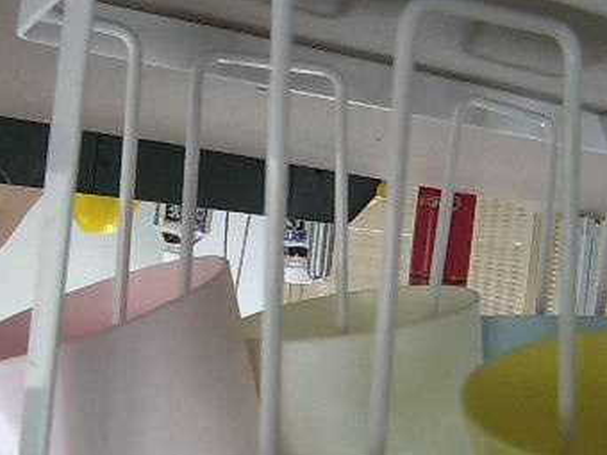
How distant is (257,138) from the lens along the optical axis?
0.53 metres

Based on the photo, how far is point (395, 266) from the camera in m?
0.15

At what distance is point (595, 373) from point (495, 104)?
9.6cm

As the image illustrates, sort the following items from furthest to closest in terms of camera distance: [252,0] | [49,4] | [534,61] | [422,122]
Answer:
[422,122]
[534,61]
[252,0]
[49,4]

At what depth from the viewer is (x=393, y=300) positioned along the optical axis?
14.8 centimetres

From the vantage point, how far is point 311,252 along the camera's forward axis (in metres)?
0.84

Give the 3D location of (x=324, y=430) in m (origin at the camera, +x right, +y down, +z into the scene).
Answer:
(0.005, 0.053, 0.216)

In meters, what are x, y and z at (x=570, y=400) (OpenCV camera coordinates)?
(0.054, 0.035, 0.173)

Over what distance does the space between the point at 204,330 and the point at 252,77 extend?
3.39 inches

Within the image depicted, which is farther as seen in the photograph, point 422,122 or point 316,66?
point 422,122

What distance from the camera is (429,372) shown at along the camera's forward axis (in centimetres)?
21.6

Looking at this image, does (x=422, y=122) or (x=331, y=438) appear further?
(x=422, y=122)

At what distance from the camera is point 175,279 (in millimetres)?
240

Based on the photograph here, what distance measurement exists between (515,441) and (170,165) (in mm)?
504

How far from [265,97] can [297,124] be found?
84 millimetres

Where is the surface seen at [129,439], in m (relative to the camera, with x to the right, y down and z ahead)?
(-0.039, 0.047, 0.183)

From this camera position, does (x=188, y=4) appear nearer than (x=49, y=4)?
No

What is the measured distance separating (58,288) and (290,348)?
0.08m

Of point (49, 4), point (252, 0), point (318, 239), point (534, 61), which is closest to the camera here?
point (49, 4)

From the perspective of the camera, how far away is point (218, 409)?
0.646 feet

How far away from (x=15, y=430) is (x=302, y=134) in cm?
32.0

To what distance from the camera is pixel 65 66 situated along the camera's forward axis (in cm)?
15.9

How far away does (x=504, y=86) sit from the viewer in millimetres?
281
